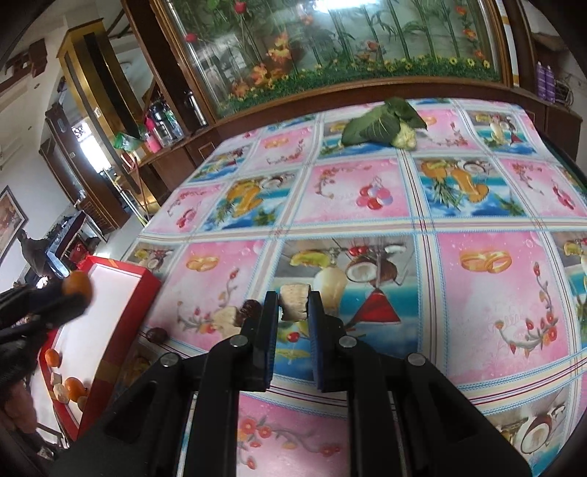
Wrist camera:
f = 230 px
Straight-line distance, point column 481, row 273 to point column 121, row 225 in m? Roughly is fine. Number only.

4.08

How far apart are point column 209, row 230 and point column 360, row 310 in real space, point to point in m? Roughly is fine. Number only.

0.22

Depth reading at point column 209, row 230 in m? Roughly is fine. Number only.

0.29

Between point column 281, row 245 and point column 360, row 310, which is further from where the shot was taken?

point column 281, row 245

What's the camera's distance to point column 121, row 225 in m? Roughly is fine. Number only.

2.95

